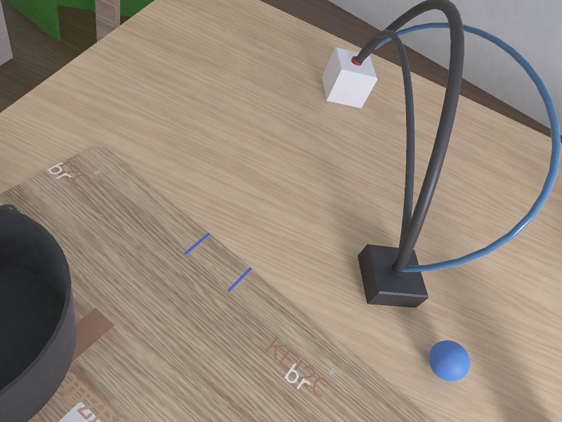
How far from the camera would you say the point at 310,19 is? No need to be exact. Spell it out. -> two hundred nineteen centimetres
camera to the ball near 449,361 distance pls
No need to be exact. Spell it out. -> forty-four centimetres
Does the point at 140,393 appear deeper in the image than the point at 457,60? -> no
the point at 27,364 further than 59 centimetres from cam -> no
What's the camera's distance to the point at 350,272? No need to be exact. Spell it out. -> fifty-two centimetres
